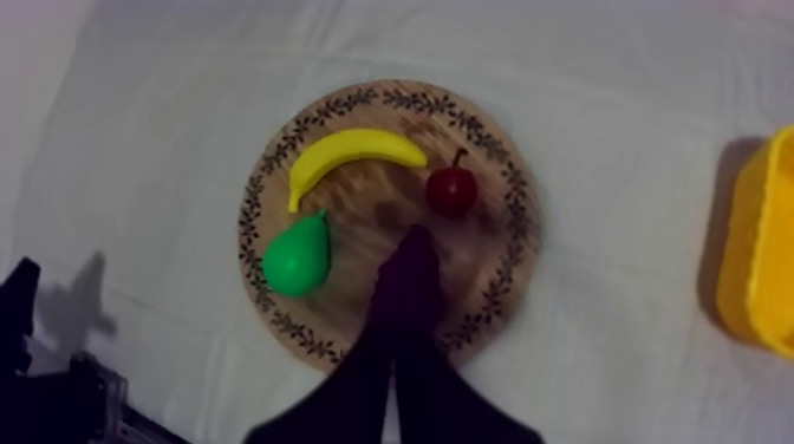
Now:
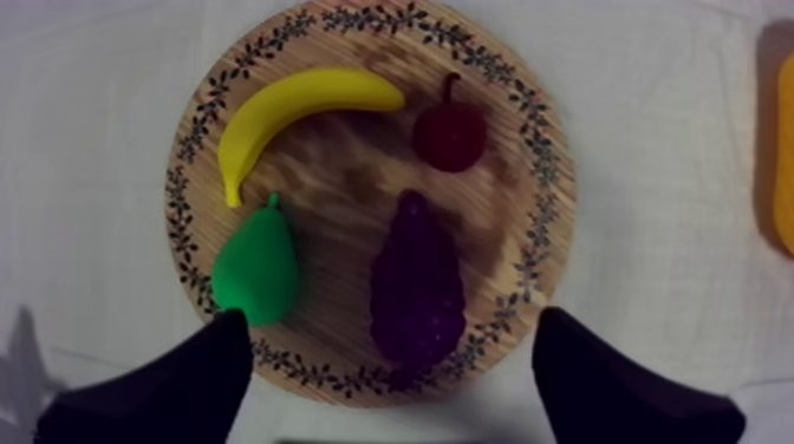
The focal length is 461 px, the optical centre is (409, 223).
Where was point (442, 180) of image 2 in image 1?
[442, 222]
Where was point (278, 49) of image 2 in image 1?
[348, 109]
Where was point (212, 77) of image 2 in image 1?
[298, 119]
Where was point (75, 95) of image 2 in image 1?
[190, 105]
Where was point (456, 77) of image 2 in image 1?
[465, 152]
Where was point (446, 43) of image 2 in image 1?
[464, 127]
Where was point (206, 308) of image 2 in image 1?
[251, 281]
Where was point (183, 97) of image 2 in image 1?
[274, 126]
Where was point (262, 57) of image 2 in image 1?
[336, 113]
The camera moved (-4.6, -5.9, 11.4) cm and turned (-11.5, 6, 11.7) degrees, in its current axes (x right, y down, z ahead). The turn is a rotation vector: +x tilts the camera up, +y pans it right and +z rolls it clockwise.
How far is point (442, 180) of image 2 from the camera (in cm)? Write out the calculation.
Match in image 1: (442, 222)
Lens distortion: small
Corrected for the turn = (442, 222) rotated by (11.5, -6, -11.7) degrees = (384, 127)
Parallax in x = 384 - 442 = -58 px
Pixels from centre = 384 - 409 = -25 px
Depth = (focal length * move right - pixels from centre * move ahead) / parallax = (461 * (-4.6) - (-25) * 11.4) / (-58) = (-2120.6 - (-285)) / (-58) = -1835.6 / (-58) = 31.6 cm
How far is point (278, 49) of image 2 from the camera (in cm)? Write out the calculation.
Match in image 1: (348, 109)
Lens distortion: too large to triangulate
Depth by eye ~ 30.8 cm
